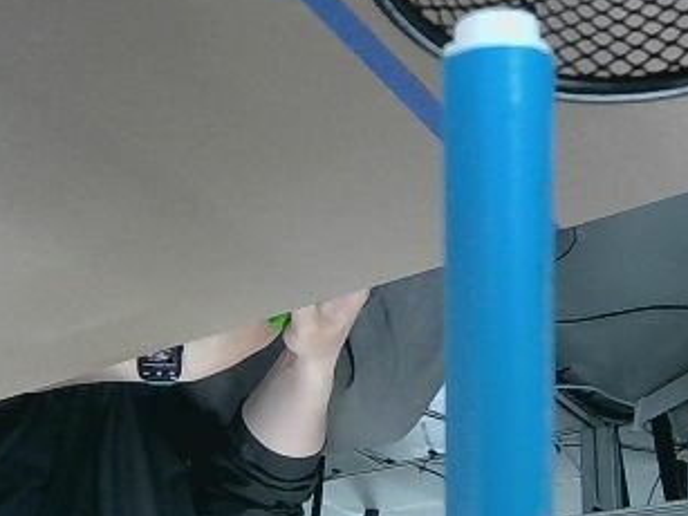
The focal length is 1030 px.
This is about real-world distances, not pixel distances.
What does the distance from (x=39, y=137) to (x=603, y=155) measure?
0.197 metres

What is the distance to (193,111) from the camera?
35.2cm

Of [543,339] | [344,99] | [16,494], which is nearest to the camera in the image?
[543,339]

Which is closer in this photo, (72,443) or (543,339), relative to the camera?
(543,339)

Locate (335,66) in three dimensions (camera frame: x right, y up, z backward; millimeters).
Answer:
(-3, 60, -327)

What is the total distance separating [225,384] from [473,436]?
99.3cm

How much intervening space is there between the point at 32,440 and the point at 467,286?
2.934 feet

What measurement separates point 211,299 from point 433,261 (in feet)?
0.346

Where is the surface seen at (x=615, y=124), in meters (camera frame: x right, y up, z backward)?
(0.090, 0.044, -0.338)

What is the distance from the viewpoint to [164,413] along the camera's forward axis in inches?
41.63

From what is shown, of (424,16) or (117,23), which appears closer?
(424,16)

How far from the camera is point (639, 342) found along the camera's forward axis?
1909mm

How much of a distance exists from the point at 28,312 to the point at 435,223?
0.671ft

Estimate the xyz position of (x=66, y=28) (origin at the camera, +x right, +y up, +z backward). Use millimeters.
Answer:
(-84, 70, -322)

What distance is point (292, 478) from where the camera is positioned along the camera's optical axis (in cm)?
103.8

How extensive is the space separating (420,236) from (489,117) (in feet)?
0.951

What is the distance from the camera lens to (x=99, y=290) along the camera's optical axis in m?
0.462

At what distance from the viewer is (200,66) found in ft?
1.088

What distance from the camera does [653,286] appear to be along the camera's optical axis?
1.756 metres

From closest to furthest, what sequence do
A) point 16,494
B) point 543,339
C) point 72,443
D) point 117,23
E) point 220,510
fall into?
point 543,339
point 117,23
point 16,494
point 72,443
point 220,510

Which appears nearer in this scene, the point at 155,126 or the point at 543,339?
the point at 543,339

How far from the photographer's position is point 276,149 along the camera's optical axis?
365 mm

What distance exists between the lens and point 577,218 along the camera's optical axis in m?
0.386
